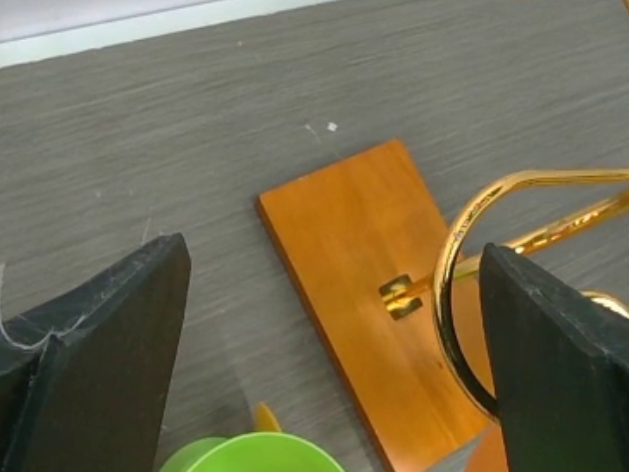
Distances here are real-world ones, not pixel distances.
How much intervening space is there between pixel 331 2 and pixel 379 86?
0.083 m

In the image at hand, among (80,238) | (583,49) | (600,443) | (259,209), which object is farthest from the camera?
(583,49)

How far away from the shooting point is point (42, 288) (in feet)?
1.416

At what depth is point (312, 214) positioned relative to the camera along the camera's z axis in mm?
471

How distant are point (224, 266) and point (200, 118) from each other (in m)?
0.111

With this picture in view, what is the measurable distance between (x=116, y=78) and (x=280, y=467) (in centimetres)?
29.8

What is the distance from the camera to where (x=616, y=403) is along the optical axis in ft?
0.257

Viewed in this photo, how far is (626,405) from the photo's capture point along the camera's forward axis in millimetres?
75

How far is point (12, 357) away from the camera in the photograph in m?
0.083

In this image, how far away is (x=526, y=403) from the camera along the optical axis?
0.377 feet

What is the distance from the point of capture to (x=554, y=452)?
0.332 feet

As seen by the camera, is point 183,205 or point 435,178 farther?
point 435,178

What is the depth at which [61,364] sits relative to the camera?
0.086 meters

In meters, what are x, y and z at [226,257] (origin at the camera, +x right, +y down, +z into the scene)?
(-0.060, 0.014, 0.468)

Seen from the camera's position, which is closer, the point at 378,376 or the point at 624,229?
the point at 378,376

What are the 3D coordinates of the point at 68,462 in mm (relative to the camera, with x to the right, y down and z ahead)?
(-31, 29, 89)

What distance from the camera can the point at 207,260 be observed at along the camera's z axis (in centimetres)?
46.4

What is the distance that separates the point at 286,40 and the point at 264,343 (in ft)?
0.773

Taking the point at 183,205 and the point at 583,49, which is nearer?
the point at 183,205

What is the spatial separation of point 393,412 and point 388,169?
0.171m

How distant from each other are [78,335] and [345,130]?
441 millimetres

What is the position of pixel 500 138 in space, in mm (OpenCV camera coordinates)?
(157, -82, 556)

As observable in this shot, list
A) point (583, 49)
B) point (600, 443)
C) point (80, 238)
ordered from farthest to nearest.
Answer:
point (583, 49), point (80, 238), point (600, 443)
